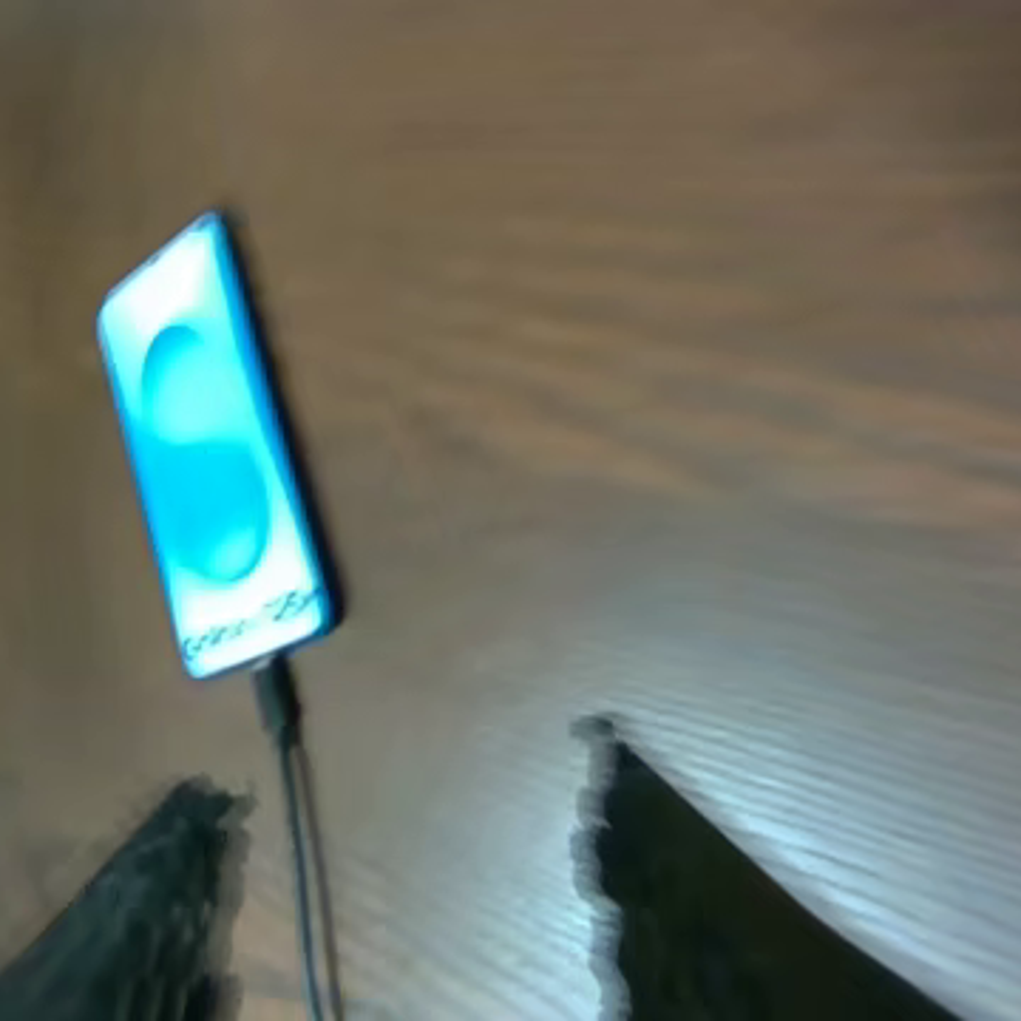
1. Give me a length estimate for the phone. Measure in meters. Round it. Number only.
0.16
